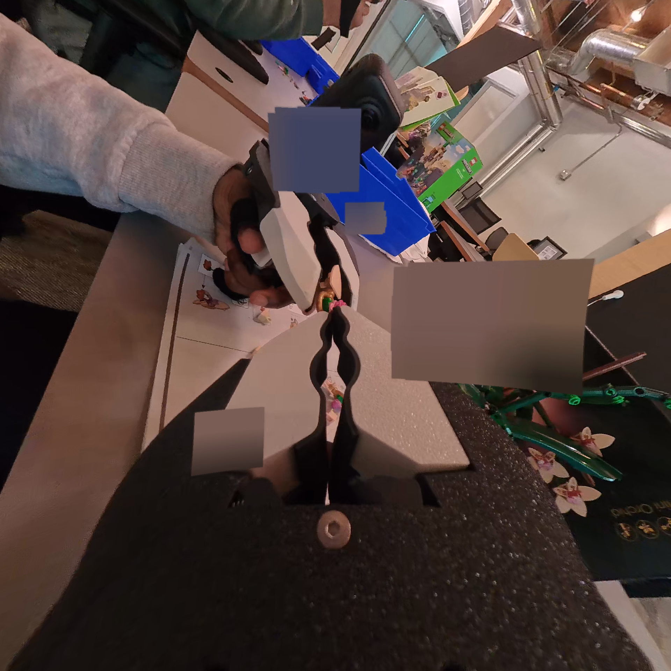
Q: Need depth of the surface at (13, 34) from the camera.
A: Roughly 7.3 in.
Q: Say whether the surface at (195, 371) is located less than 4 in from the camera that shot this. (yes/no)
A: No.
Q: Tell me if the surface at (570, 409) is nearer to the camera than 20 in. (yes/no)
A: Yes.
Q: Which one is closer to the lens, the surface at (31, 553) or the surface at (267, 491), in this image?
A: The surface at (267, 491).
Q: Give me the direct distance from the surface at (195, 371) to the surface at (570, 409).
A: Roughly 13.3 in.
